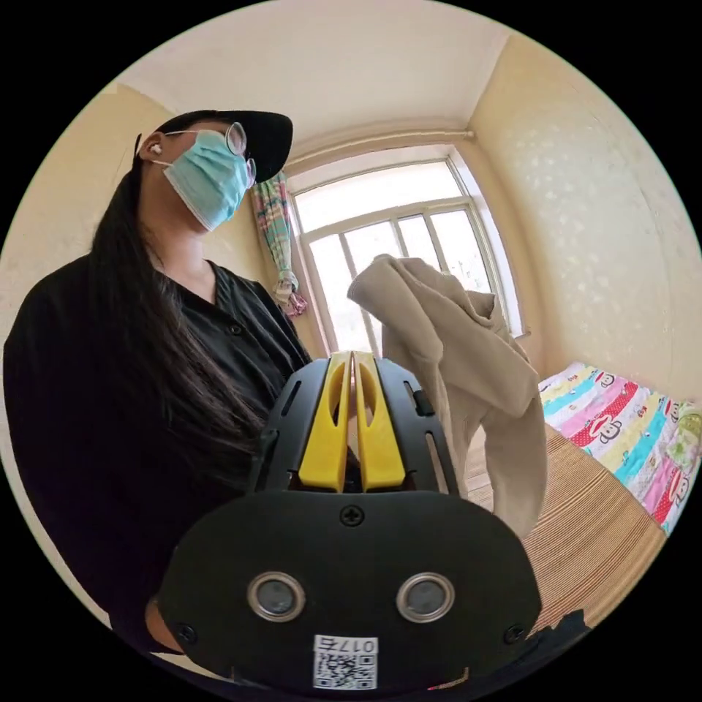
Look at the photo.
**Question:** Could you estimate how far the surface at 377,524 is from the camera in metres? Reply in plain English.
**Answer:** Around 0.042 m.

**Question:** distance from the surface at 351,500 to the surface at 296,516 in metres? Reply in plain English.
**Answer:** Approximately 0.015 m.

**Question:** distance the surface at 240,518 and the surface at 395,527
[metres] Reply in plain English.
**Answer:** Just about 0.041 m.

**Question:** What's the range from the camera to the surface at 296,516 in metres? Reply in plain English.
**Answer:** It's roughly 0.043 m from the lens.

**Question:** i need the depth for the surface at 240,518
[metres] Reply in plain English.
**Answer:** It's roughly 0.041 m from the lens.

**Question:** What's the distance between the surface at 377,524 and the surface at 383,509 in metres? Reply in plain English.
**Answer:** About 0.005 m apart.

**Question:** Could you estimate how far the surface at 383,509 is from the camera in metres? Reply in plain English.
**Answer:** Around 0.045 m.

